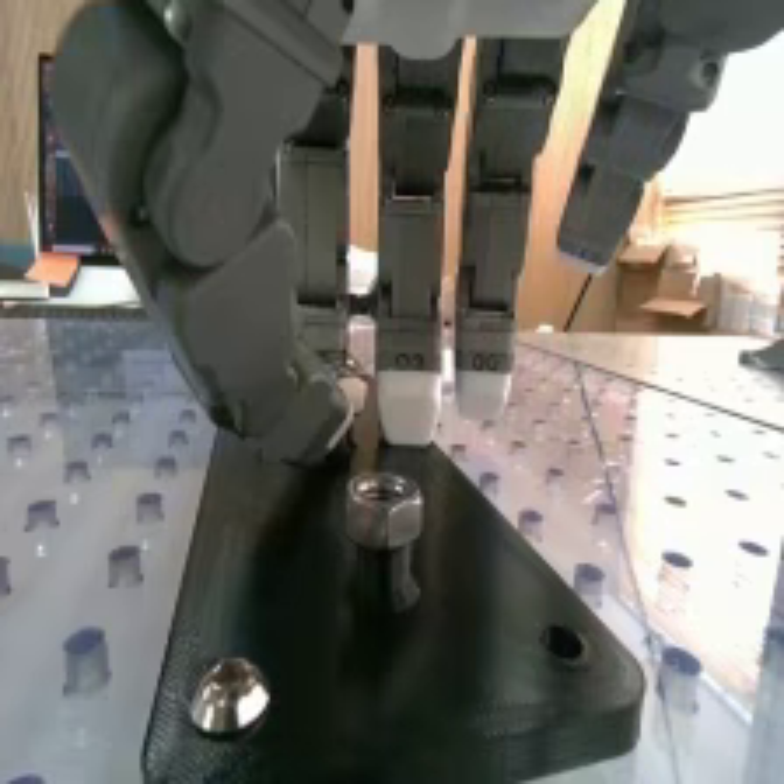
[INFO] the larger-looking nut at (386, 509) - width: 0.012 metres
